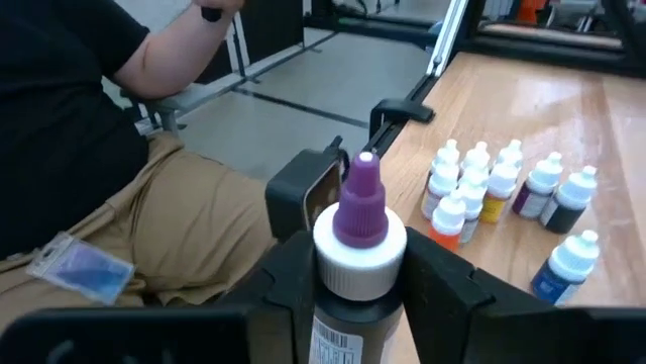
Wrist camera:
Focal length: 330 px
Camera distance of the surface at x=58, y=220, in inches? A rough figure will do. approximately 18 inches
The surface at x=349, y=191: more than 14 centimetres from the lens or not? no
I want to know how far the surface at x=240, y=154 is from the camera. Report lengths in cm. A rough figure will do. approximately 170 centimetres
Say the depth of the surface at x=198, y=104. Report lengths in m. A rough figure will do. approximately 0.74 metres
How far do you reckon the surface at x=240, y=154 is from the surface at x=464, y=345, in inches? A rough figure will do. approximately 67 inches
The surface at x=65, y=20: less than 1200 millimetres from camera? yes
